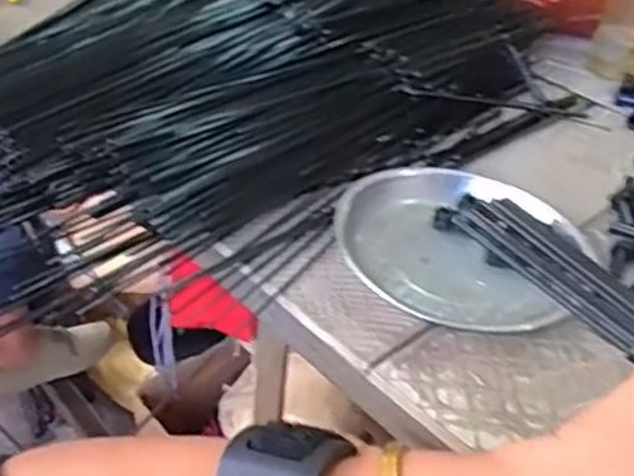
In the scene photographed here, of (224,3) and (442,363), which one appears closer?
(442,363)

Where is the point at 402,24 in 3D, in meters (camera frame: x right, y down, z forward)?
(0.085, -0.219, 0.779)

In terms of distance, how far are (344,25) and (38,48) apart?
0.31m

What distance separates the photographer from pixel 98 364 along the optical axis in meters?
1.35

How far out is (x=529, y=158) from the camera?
2.454 feet

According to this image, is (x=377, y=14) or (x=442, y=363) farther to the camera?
(x=377, y=14)

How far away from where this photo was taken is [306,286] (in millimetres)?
561

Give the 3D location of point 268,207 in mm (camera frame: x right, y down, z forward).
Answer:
(-41, -25, 610)

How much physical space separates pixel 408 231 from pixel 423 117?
7.21 inches

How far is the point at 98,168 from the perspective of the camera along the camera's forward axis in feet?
1.91

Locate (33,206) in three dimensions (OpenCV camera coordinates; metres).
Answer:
(-0.219, -0.024, 0.556)

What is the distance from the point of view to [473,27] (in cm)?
83.3

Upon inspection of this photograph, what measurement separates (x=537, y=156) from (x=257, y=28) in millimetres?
297

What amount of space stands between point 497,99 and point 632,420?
2.065 feet

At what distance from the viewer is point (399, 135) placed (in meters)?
0.72

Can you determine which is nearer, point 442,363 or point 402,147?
point 442,363

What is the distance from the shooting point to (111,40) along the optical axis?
0.73m

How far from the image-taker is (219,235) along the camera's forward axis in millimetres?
581

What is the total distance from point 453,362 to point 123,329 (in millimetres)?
1050

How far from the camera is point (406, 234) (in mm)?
605

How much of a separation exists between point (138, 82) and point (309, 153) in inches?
6.74
